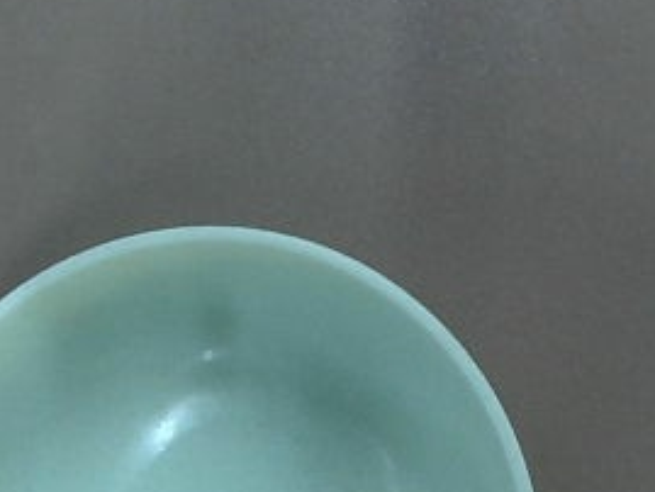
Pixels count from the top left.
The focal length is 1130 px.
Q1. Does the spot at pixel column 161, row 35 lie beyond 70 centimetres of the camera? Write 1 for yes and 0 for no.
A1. 0

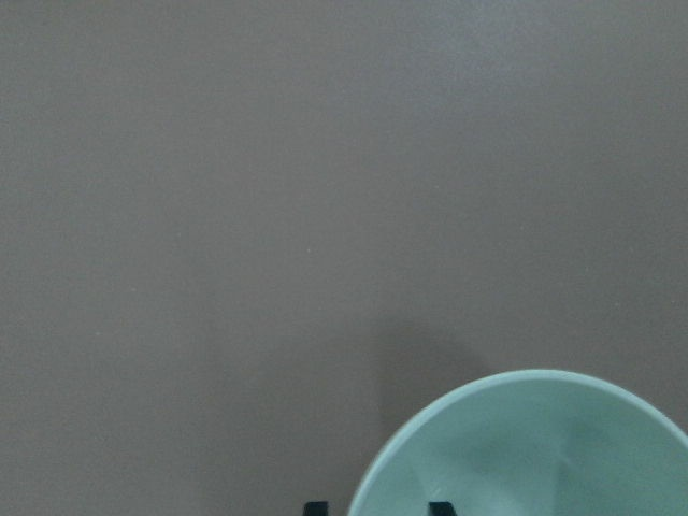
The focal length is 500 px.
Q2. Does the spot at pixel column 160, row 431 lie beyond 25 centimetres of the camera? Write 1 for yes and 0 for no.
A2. 0

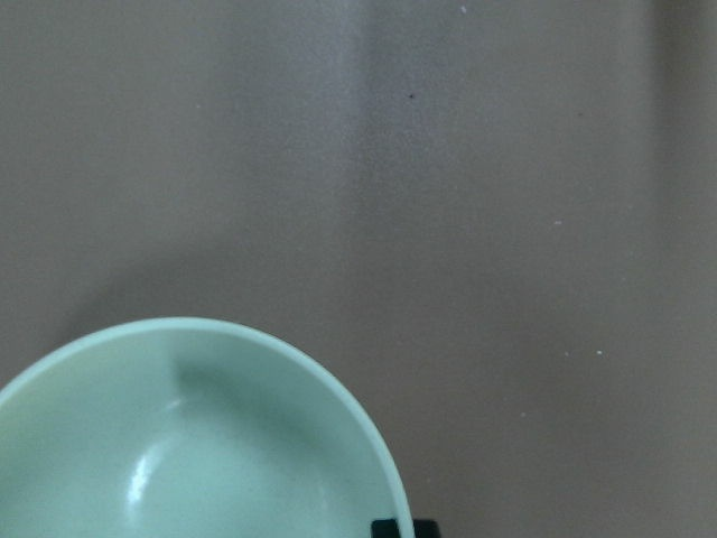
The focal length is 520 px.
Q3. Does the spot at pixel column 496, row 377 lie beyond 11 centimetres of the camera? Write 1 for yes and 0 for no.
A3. 1

